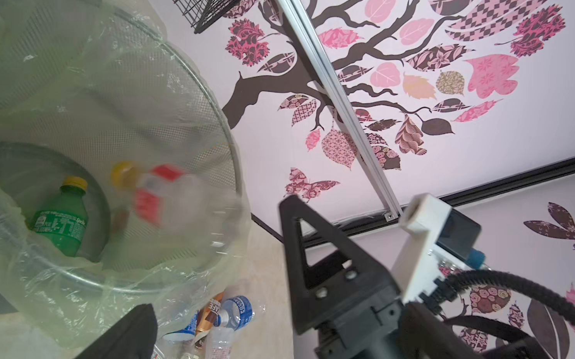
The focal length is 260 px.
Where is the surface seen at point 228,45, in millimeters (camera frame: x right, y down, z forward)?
(-114, -242, 489)

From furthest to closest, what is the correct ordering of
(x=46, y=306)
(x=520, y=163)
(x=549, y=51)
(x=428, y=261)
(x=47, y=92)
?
1. (x=520, y=163)
2. (x=549, y=51)
3. (x=47, y=92)
4. (x=428, y=261)
5. (x=46, y=306)

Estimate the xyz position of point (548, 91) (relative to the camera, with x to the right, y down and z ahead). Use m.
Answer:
(0.567, -0.180, 0.587)

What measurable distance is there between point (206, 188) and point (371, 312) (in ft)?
0.846

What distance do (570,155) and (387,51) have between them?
25.94 inches

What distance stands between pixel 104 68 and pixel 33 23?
8.1cm

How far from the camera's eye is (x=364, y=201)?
0.919m

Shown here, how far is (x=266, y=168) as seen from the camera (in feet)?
2.531

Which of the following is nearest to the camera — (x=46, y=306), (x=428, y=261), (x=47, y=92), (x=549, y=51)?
(x=46, y=306)

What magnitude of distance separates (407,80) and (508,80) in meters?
0.212

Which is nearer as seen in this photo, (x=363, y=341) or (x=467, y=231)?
(x=363, y=341)

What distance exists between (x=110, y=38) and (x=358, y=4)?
38.4 cm

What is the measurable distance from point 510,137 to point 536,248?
28.5 cm

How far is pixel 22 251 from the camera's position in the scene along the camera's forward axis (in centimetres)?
13.2

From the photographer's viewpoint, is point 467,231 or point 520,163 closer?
point 467,231

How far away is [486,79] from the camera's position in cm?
55.7

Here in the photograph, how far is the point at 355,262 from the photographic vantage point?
6.47 inches

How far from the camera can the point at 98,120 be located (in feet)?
1.122

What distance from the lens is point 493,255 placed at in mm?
759

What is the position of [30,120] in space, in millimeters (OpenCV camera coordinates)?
(-331, -71, 316)

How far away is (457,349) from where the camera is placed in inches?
2.91

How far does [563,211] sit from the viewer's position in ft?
2.397

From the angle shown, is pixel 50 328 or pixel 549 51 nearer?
pixel 50 328
